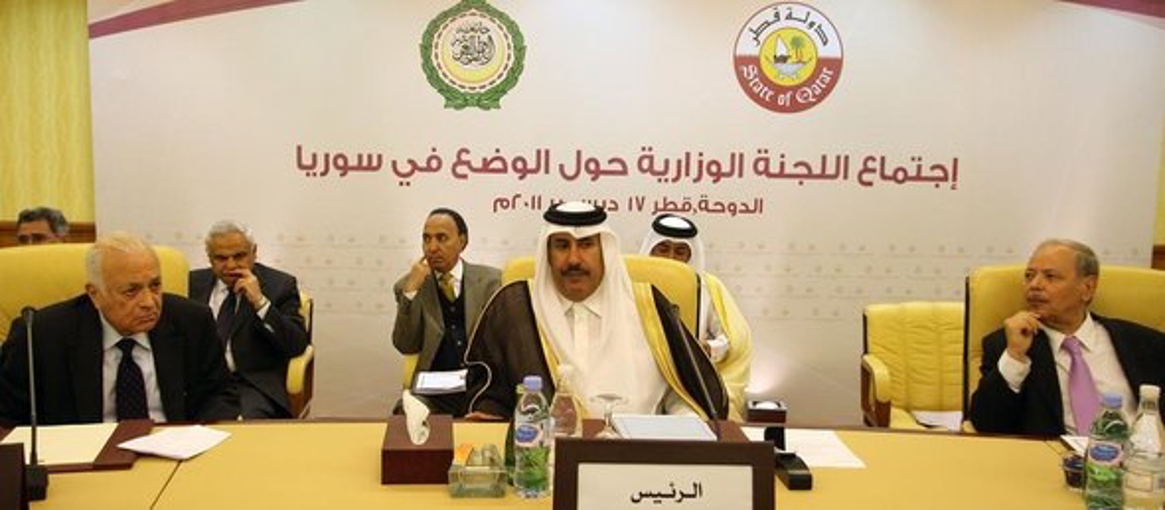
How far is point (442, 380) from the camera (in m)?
3.52
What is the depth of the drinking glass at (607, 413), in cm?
262.9
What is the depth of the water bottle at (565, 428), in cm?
264.3
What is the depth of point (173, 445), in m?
2.63
